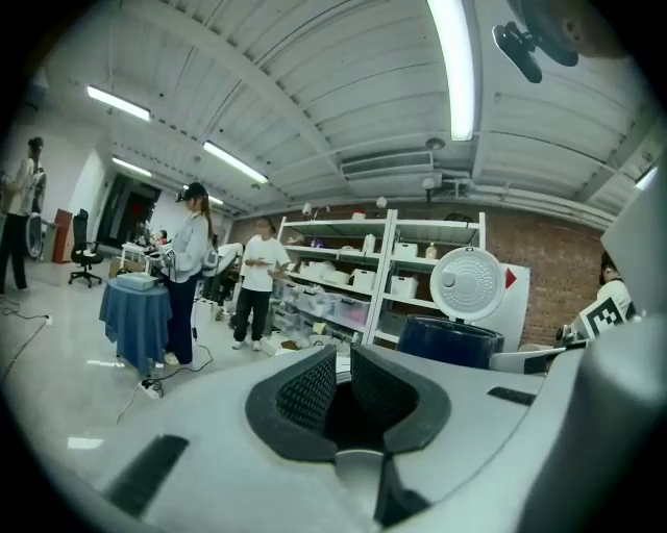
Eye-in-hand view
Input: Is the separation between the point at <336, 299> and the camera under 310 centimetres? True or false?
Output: True
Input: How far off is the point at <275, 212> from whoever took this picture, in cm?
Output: 394.7 centimetres
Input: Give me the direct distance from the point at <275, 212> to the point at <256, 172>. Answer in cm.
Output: 179.7 centimetres
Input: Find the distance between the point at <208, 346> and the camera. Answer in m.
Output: 1.336 metres
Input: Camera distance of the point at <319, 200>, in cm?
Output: 316.0 centimetres
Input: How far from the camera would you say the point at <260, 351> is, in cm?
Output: 162.0 centimetres
